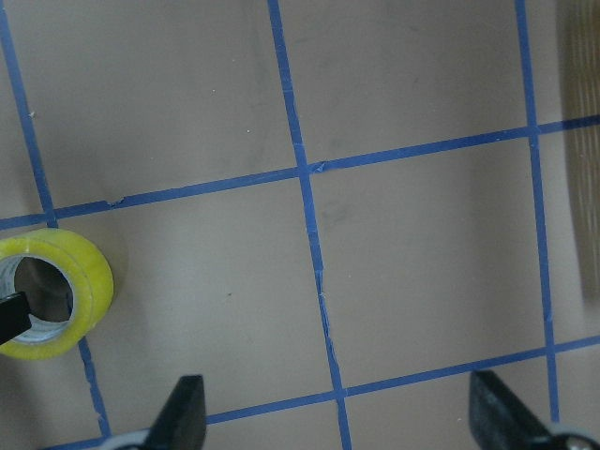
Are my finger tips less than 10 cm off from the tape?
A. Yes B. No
B
